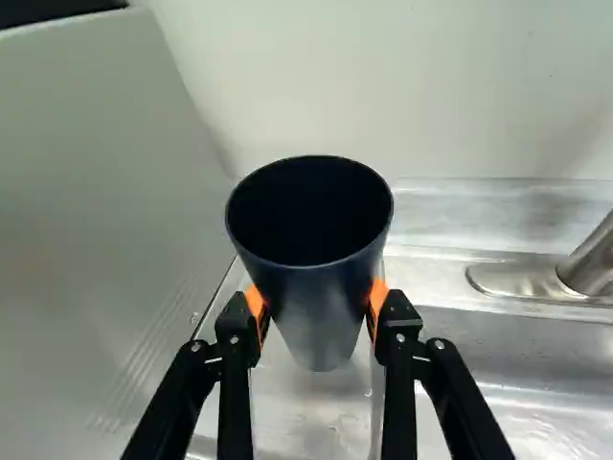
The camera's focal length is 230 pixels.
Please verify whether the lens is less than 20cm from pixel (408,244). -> No.
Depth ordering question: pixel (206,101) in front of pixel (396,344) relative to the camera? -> No.
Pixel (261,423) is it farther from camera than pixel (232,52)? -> No.
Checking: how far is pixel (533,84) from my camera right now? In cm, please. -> 24.6cm.
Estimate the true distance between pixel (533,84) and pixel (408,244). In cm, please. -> 24.6cm.
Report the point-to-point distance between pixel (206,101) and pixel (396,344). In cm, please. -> 39.1cm.
